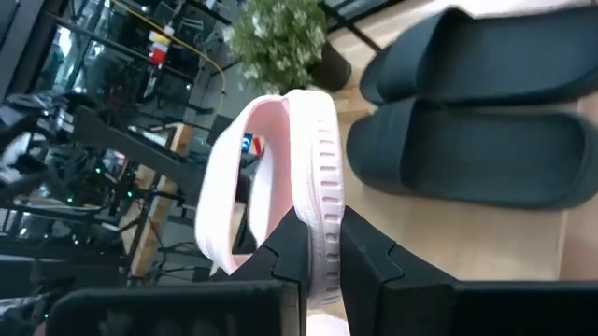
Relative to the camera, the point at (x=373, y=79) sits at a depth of 1.2 feet.
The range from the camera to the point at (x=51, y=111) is 1.6 feet.
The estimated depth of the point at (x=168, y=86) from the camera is 14.3 feet.
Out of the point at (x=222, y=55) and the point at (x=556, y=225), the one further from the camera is the point at (x=222, y=55).
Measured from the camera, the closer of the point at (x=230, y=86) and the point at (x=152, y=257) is the point at (x=152, y=257).
